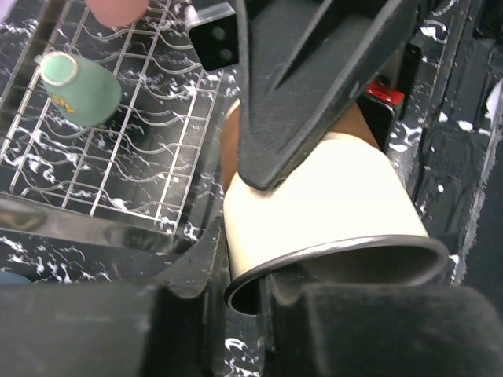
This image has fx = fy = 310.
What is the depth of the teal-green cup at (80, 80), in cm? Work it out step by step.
Actual span ≈ 7.4 cm
Opposite edges: (52, 104), (100, 65)
Span in pixels = √((100 - 52)² + (104 - 65)²) = 62 px
Distance from the camera = focal length × actual span / span in pixels = 310 × 7.4 / 62 = 37.0 cm
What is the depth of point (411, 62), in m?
0.14
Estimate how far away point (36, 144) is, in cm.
45.9
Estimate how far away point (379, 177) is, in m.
0.10
